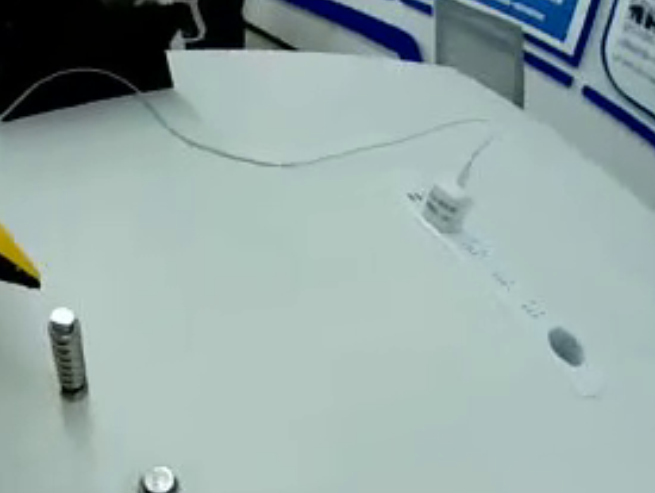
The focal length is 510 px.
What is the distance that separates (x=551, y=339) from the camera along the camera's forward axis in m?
0.39

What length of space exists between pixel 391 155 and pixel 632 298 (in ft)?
1.07

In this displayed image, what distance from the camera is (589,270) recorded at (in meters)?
0.51

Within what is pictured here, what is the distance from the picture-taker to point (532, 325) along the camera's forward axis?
1.304ft

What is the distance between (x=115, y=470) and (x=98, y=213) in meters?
0.22

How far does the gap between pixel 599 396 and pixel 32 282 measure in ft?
1.34

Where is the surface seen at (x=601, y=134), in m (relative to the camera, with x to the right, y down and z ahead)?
(1.190, -0.491, 1.892)

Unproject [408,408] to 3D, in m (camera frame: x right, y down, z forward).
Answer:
(0.052, 0.096, 0.293)

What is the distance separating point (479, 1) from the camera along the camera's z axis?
224.8 centimetres

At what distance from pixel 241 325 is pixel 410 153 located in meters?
0.37

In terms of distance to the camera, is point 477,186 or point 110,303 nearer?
point 110,303

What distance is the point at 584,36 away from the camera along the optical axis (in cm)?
183.9

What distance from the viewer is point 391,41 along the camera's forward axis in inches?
111.05

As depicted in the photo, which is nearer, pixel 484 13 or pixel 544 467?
pixel 544 467

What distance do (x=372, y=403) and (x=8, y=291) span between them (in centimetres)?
24.2

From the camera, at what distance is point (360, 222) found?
0.45 meters

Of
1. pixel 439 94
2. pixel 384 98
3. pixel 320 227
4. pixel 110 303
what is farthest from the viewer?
pixel 439 94

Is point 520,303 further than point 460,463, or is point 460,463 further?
point 520,303

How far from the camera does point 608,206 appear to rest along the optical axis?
708mm

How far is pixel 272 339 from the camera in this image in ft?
1.01

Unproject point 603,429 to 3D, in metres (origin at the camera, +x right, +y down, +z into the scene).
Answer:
(0.218, 0.128, 0.324)

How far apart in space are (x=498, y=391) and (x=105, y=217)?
31.8cm

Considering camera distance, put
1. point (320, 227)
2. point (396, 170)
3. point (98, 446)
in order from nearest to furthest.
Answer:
point (98, 446), point (320, 227), point (396, 170)
